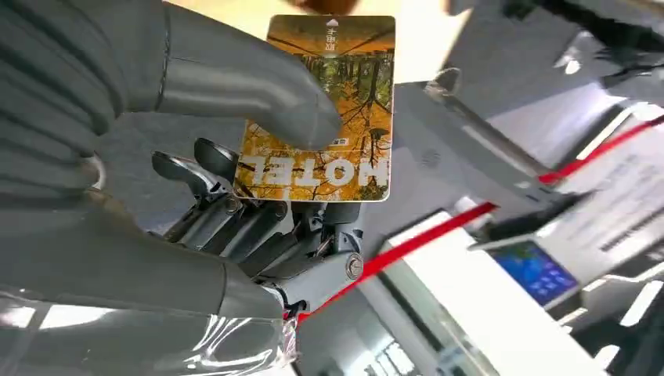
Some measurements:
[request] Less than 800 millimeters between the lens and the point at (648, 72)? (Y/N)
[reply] N
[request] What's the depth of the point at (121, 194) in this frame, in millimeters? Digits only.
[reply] 1426
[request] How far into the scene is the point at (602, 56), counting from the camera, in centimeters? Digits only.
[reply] 156.8
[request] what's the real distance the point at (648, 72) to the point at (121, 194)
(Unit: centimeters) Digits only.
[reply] 228.4
